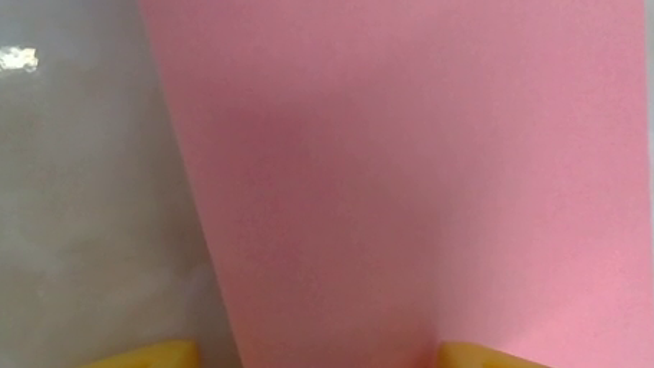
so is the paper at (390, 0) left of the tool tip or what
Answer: no
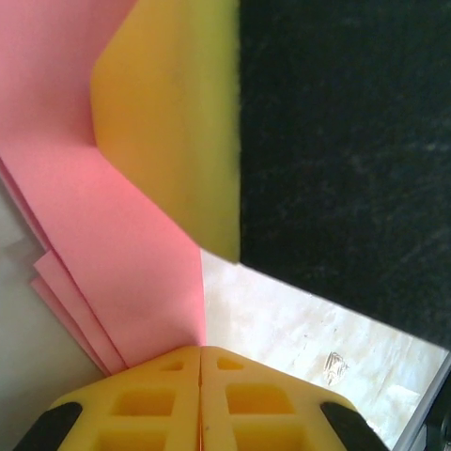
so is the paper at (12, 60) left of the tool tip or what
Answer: yes
